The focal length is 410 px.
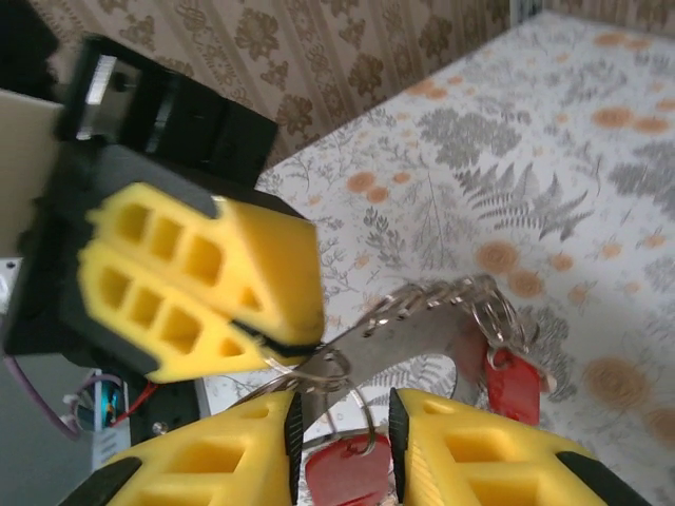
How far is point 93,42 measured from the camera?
120 mm

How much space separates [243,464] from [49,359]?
60.3 centimetres

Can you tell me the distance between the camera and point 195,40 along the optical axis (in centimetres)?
57.4

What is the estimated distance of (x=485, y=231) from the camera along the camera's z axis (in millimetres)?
432

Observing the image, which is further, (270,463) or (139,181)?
(139,181)

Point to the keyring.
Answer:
(422, 335)

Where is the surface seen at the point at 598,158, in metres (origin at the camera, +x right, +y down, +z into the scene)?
(0.281, -0.102, 0.444)

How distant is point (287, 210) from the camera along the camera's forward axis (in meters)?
0.12

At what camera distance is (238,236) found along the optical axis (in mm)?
96

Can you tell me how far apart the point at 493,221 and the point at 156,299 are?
39.3 cm

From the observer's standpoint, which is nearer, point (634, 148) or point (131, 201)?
point (131, 201)

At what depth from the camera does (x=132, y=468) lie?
0.06m

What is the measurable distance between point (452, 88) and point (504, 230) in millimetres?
303

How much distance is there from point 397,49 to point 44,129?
689 millimetres

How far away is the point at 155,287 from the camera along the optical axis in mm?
104

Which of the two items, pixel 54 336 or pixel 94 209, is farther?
pixel 54 336

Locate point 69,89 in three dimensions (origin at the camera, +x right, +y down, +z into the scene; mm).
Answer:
(-81, -49, 122)

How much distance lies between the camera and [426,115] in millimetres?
600
